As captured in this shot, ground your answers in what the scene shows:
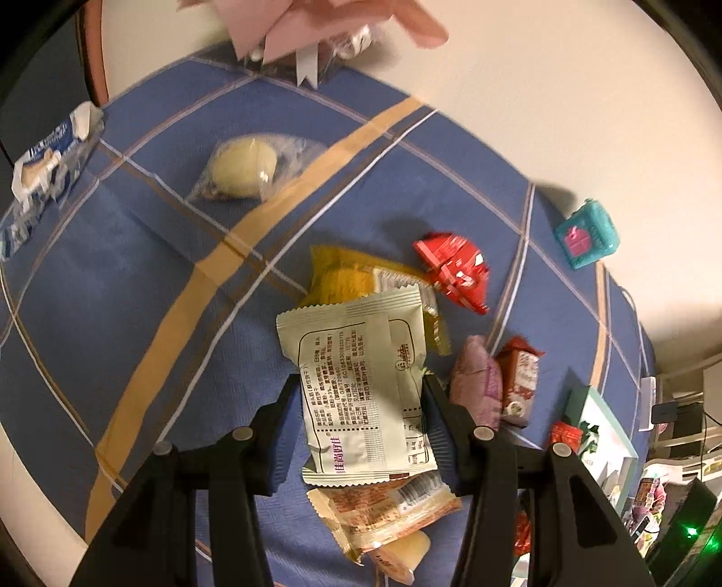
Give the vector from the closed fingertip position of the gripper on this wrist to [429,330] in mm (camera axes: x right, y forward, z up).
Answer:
(47, 51, 21)

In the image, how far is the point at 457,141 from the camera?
0.320 meters

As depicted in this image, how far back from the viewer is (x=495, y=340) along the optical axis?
0.232 m

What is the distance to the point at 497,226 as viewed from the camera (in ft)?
0.918

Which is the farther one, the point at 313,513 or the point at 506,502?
the point at 313,513

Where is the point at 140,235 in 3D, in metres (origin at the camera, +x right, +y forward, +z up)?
(-0.179, 0.169, 0.061)

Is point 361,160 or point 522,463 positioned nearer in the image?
point 522,463

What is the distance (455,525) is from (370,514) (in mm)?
103

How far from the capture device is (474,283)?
0.192 m

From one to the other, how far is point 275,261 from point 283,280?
16 mm

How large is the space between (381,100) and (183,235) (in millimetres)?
317

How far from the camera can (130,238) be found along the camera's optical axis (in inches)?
6.49

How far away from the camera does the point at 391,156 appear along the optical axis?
0.267 m

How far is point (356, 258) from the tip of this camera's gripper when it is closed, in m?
0.080

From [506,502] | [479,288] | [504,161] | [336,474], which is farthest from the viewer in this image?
[504,161]

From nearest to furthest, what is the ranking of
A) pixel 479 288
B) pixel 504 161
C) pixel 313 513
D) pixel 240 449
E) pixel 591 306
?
pixel 240 449, pixel 313 513, pixel 479 288, pixel 591 306, pixel 504 161

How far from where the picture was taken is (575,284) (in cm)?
30.6

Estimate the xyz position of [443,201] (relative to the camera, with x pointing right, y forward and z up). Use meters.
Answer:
(0.089, 0.266, 0.114)

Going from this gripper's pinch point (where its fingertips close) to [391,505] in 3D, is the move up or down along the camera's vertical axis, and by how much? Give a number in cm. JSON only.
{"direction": "down", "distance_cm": 8.3}

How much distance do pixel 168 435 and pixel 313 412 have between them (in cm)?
12.1

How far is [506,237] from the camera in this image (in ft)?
0.918

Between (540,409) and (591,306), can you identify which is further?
(591,306)

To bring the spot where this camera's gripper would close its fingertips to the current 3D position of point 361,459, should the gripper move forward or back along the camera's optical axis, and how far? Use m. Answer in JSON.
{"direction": "back", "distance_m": 0.030}

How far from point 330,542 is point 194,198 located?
0.289m

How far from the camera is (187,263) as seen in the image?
0.576 feet

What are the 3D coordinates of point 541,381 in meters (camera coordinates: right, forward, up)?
(0.189, 0.236, -0.075)

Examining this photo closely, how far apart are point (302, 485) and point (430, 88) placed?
50.6 cm
